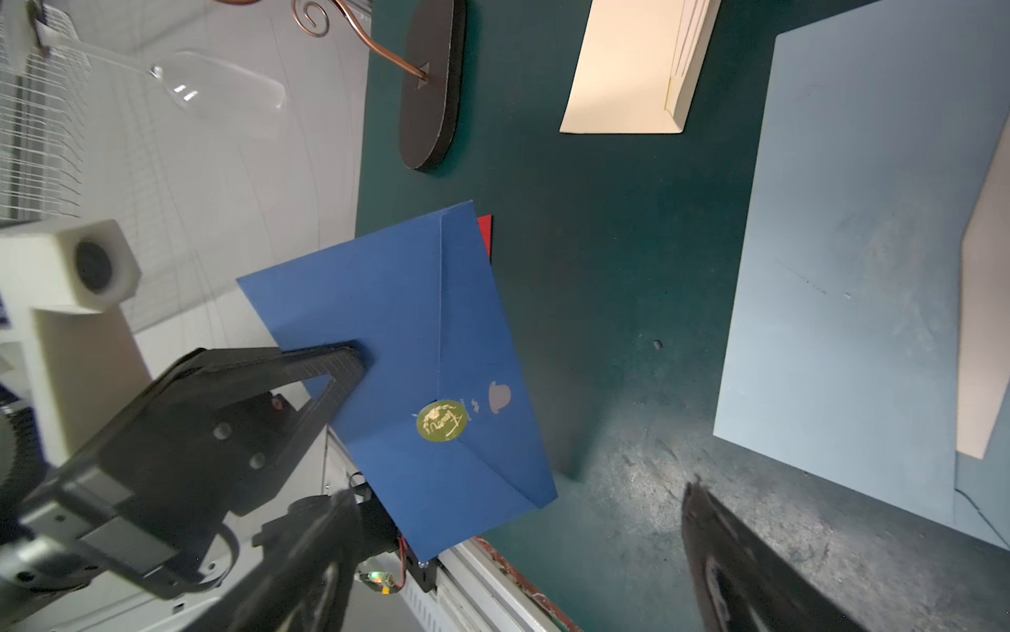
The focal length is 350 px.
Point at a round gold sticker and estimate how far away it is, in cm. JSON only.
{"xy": [441, 421], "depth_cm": 22.9}
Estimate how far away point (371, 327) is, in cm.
19.7
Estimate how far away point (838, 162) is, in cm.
16.5
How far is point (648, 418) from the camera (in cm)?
23.5
